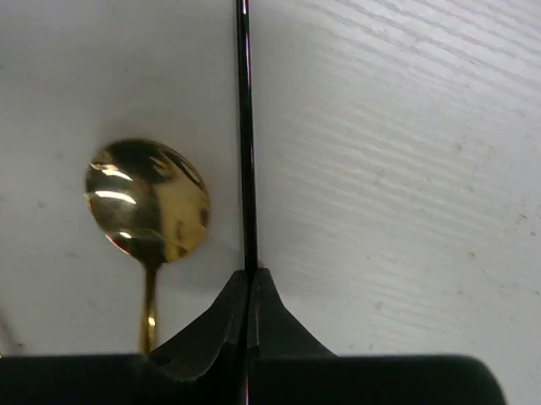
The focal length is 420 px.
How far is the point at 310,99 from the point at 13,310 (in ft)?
0.440

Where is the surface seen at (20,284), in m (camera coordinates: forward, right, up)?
(0.153, -0.092, -0.030)

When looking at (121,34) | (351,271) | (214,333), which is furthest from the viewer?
(351,271)

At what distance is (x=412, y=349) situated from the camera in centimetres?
16.1

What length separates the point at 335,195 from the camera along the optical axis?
0.140 m

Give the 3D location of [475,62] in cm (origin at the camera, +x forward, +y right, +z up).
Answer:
(12.5, 6.0, 4.1)

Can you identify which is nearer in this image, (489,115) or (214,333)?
(214,333)

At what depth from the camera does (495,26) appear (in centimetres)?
12.2

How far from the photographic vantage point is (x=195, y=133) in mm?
133

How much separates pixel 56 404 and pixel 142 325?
13.5 cm

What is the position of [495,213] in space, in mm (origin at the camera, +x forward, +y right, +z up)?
(141, 75, -4)

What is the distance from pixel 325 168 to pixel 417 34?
4.6cm

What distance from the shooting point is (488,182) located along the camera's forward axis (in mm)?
137

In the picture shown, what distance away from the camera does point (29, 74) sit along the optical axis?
12.7cm

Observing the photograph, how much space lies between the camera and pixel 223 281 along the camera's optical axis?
0.151 m

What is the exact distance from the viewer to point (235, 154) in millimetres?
135

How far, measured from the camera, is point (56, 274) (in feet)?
0.496

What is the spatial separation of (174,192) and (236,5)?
2.29 inches

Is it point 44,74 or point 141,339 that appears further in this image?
point 141,339

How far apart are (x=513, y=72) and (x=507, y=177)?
0.108 feet

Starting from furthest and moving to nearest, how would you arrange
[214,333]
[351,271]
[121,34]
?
[351,271] → [121,34] → [214,333]

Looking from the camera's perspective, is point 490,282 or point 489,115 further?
point 490,282

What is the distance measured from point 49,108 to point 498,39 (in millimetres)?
135
